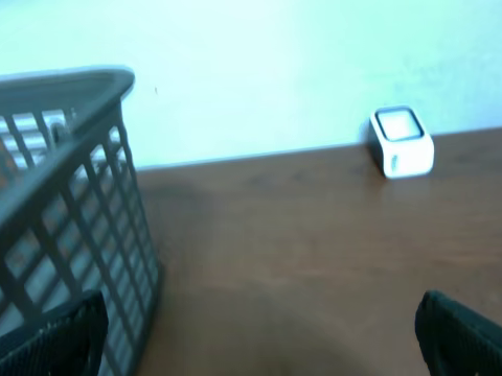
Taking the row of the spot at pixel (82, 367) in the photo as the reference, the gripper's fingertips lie above it.
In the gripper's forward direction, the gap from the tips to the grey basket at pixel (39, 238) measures 9.6 centimeters.
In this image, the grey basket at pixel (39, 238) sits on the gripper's left.
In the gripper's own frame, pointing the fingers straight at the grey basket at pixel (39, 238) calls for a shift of 13.2 centimeters to the left and 4.2 centimeters down.
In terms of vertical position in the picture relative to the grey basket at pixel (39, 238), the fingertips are further down.
